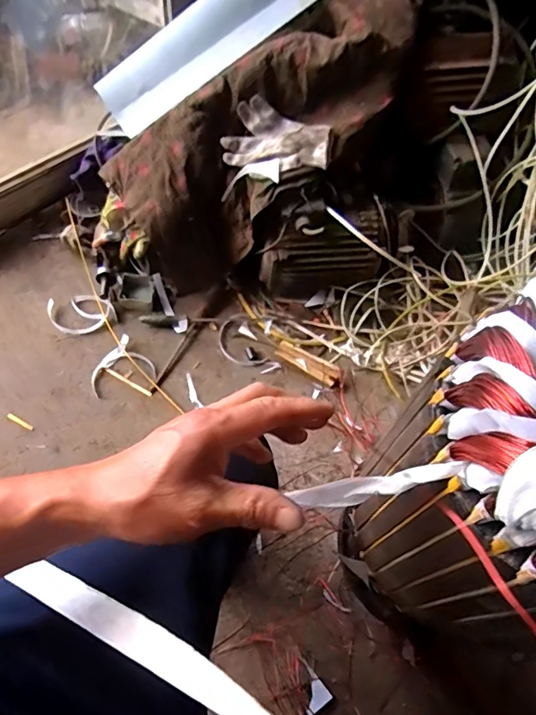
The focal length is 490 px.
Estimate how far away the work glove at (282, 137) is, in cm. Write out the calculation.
Edges: (220, 140), (331, 139)
Actual span ≈ 20.4 cm
Span in the image = sqrt((331 - 220)^2 + (140 - 139)^2) = 111 px
Distance from the camera = focal length * actual span / span in the image = 490 * 20.4 / 111 = 90.1 cm
